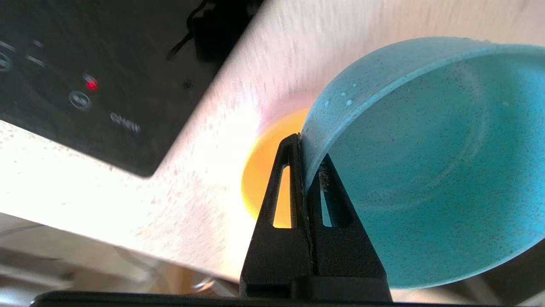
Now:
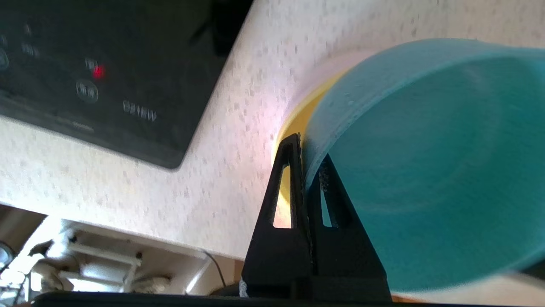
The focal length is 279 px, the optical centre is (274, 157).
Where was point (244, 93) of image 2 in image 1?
[220, 117]
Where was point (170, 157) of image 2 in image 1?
[145, 166]
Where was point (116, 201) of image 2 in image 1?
[82, 205]
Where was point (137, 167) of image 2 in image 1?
[110, 173]
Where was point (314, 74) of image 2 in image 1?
[277, 108]
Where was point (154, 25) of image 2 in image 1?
[152, 55]
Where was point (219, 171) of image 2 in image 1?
[188, 182]
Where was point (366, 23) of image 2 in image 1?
[320, 75]
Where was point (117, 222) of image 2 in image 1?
[78, 226]
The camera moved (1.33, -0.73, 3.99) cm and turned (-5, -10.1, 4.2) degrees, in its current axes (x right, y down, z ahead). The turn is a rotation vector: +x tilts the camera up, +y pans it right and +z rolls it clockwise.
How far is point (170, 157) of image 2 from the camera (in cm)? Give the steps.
Same point in image 1: (145, 166)
Lens distortion: small
With the camera's turn undone = (145, 166) rotated by (5, 10.1, -4.2) degrees = (201, 149)
Disparity in x = 201 - 170 = 31 px
Pixels from centre = 201 - 274 = -73 px
Depth = (focal length · move right - pixels from centre · move ahead) / disparity = (279 · 1.33 - (-73) · 3.99) / 31 = (371.07 - (-291.27)) / 31 = 662.34 / 31 = 21.4 cm
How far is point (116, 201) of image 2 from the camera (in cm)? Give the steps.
Same point in image 1: (82, 205)
Lens distortion: small
With the camera's turn undone = (82, 205) rotated by (5, 10.1, -4.2) degrees = (152, 188)
Disparity in x = 152 - 116 = 36 px
Pixels from centre = 152 - 274 = -122 px
Depth = (focal length · move right - pixels from centre · move ahead) / disparity = (279 · 1.33 - (-122) · 3.99) / 36 = (371.07 - (-486.78)) / 36 = 857.85 / 36 = 23.8 cm
